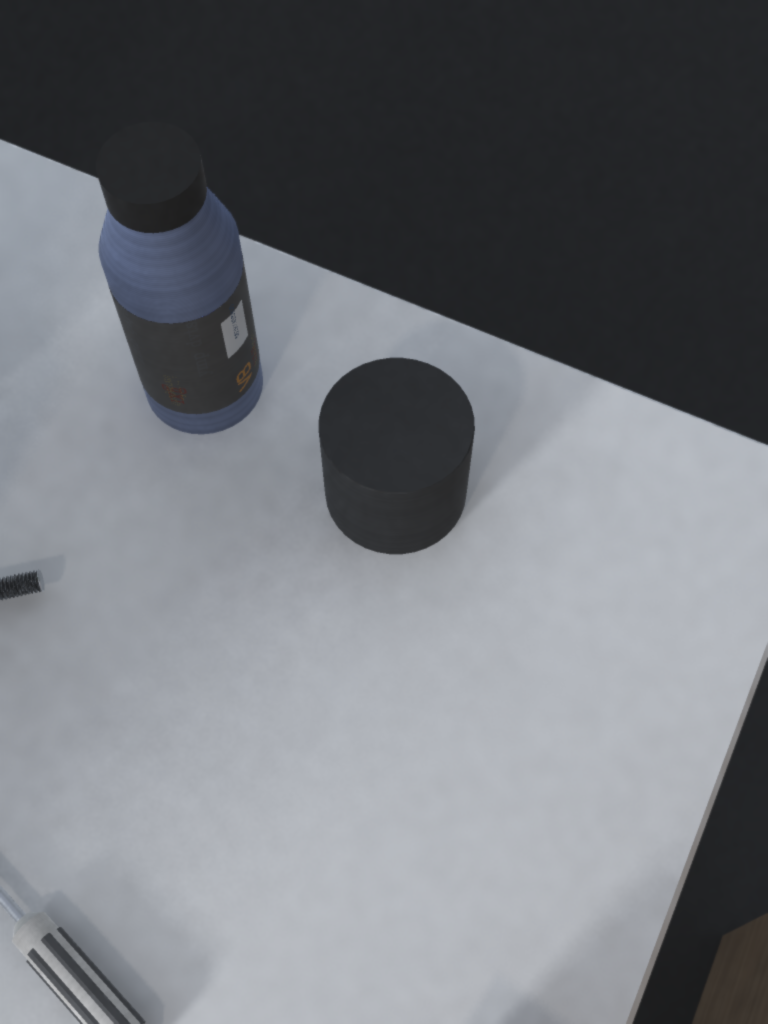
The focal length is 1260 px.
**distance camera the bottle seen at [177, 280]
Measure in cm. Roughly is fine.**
38 cm

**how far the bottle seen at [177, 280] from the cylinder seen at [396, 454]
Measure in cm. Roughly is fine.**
9 cm

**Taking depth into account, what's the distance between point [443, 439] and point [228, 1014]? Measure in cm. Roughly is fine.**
19 cm

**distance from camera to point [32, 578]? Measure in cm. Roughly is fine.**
42 cm

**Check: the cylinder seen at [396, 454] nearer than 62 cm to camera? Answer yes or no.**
Yes

